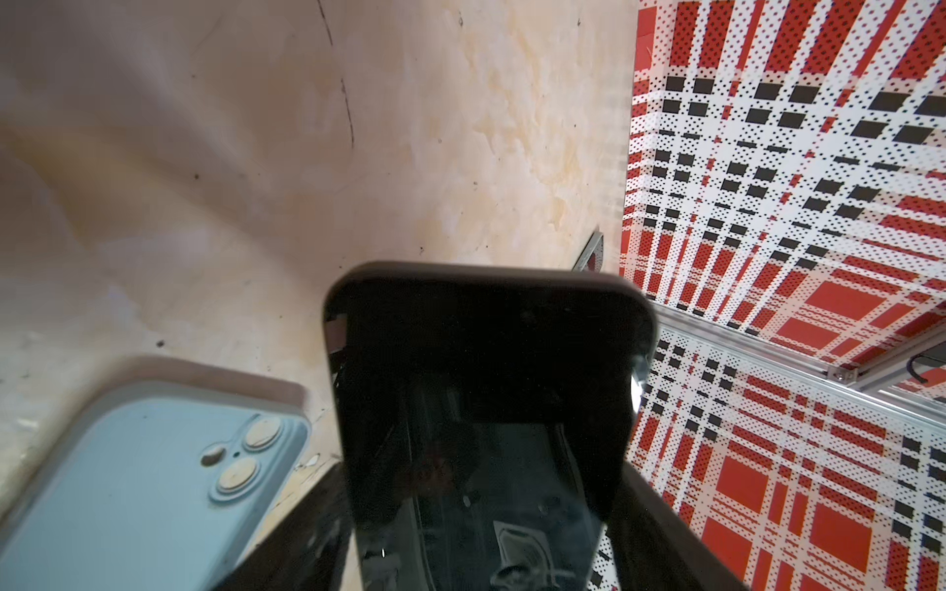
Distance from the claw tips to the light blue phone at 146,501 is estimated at 11.8 centimeters.
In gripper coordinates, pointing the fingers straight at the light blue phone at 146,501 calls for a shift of 11.5 centimeters left and 2.5 centimeters down.
